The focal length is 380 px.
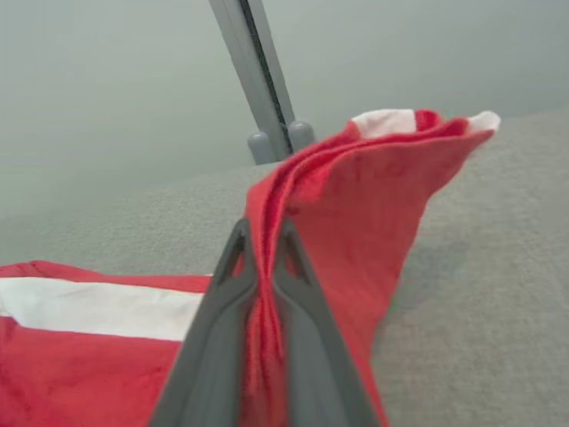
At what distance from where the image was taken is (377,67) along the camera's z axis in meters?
0.52

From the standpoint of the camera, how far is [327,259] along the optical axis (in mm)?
144

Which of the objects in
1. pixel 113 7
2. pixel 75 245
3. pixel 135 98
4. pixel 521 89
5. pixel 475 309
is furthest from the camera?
pixel 135 98

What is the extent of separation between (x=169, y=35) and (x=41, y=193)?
1.571 feet

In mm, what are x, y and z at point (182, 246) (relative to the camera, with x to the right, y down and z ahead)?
(-75, 24, 271)

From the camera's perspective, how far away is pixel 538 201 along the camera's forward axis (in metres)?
0.22

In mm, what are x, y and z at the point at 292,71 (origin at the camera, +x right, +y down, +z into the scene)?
(10, -205, 535)

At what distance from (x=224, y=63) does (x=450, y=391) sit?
19.52 inches

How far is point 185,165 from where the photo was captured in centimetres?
66.5

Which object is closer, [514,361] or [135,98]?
[514,361]

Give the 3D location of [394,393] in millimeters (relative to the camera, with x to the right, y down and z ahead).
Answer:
(47, 77, 162)

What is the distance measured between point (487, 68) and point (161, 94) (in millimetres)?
469

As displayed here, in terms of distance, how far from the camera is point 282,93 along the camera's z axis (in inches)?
22.08

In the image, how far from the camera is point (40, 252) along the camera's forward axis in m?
0.32

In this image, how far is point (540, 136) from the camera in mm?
266

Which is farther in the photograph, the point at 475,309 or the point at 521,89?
the point at 521,89

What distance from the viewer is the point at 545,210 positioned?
21.3 cm

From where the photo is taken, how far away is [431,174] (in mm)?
148

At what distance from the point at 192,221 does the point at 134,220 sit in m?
0.06

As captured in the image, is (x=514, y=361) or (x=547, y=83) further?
(x=547, y=83)

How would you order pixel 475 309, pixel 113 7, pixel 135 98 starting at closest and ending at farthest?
pixel 475 309 < pixel 113 7 < pixel 135 98

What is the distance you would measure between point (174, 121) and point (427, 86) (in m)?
0.39

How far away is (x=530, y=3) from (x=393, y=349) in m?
0.48
